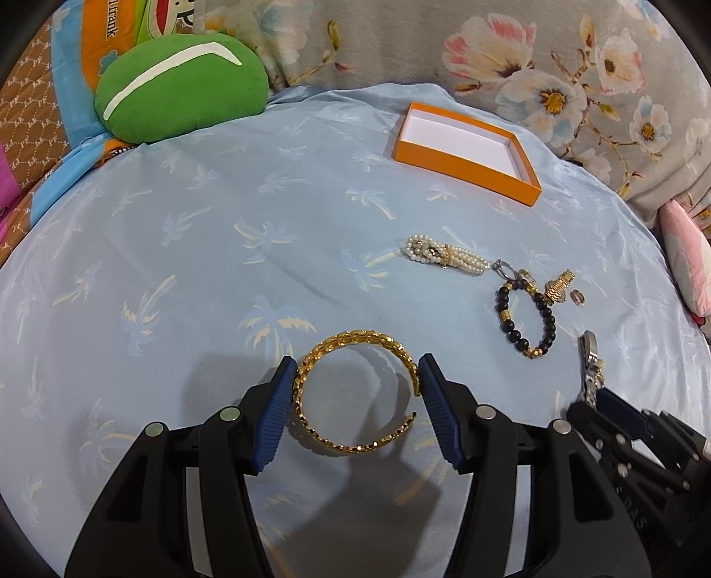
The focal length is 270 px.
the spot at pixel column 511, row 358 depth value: 14.8 centimeters
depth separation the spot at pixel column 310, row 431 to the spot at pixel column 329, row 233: 9.6 centimeters
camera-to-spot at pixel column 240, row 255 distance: 17.2 centimeters
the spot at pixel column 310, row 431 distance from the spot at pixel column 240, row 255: 12.2 centimeters
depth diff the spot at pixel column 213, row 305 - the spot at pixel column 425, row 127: -26.3 centimeters
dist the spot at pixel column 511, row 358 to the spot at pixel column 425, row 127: 41.6 centimeters
